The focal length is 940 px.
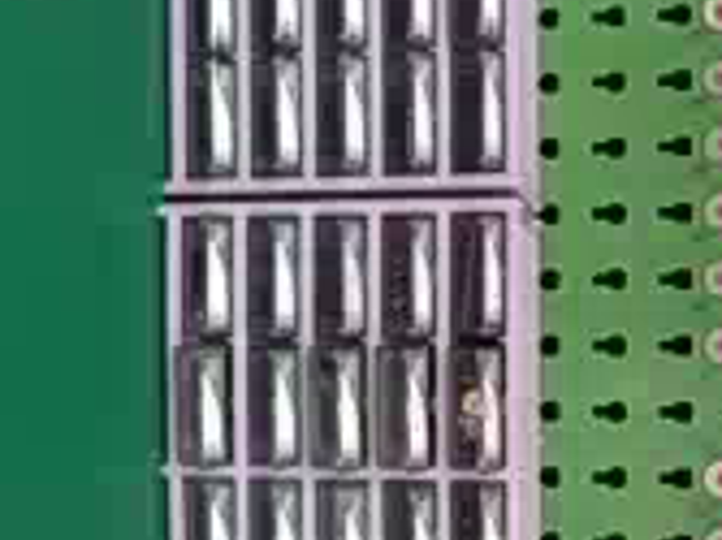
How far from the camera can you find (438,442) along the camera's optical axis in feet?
1.826

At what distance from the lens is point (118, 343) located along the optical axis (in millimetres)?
566

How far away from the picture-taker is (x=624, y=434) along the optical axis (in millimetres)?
677

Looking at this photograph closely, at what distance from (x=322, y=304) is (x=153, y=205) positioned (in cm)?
12.0

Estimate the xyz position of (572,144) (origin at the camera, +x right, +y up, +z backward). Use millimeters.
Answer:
(161, 96, -700)

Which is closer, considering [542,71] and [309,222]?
[309,222]

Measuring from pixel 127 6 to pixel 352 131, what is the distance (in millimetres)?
146

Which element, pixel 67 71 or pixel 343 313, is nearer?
pixel 67 71

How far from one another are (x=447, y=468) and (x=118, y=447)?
18.9 cm

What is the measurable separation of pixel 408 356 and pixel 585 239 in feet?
0.697

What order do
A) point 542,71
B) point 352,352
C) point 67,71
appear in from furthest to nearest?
point 542,71, point 352,352, point 67,71

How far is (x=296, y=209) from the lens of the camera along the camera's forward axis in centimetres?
58.8

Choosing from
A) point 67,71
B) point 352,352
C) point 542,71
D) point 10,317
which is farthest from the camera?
point 542,71

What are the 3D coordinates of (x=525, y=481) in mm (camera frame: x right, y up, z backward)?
(104, -134, -578)

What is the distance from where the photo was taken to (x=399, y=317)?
568mm

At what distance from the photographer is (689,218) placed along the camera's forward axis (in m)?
0.687

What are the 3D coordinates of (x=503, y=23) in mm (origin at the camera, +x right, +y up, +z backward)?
(86, 147, -560)

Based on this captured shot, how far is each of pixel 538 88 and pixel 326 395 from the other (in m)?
0.292

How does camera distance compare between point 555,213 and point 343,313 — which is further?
point 555,213

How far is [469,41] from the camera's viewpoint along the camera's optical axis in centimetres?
56.9

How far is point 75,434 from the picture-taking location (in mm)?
522

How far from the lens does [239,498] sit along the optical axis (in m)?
0.589

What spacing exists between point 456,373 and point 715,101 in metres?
0.303
